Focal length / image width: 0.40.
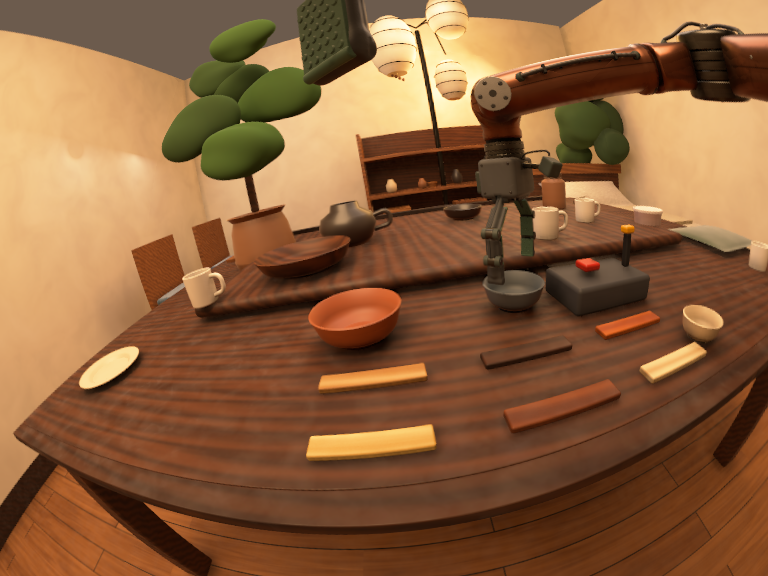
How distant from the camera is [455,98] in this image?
239.8 cm

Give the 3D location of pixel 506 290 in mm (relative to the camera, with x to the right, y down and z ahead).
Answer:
(229, 5, 538)

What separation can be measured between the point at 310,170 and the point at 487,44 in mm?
2560

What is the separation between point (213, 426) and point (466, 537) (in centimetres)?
83.3

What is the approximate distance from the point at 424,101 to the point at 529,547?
3589 mm

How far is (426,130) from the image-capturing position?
9.296ft

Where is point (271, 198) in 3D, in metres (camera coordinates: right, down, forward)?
(-1.286, -1.023, 3.214)

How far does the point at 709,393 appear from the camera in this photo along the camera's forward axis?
0.19 m

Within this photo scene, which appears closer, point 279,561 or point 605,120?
point 279,561

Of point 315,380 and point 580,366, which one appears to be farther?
point 315,380

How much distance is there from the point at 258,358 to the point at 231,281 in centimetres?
43.1

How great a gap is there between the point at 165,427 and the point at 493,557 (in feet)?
2.96

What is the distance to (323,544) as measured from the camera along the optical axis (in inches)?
28.38

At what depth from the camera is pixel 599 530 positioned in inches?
21.63

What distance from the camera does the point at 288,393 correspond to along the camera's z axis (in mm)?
380

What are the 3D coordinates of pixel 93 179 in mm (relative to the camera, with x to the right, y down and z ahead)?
(-2280, -852, 1497)

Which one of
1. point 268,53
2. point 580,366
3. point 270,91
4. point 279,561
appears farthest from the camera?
point 268,53

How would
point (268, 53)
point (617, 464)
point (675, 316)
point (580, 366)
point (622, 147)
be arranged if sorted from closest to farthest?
point (617, 464), point (580, 366), point (675, 316), point (622, 147), point (268, 53)

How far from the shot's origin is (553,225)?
2.201 feet

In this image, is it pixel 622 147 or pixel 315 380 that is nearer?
pixel 315 380

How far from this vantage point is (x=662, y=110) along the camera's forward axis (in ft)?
5.13

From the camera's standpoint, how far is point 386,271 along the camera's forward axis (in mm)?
654

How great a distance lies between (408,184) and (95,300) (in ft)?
10.04
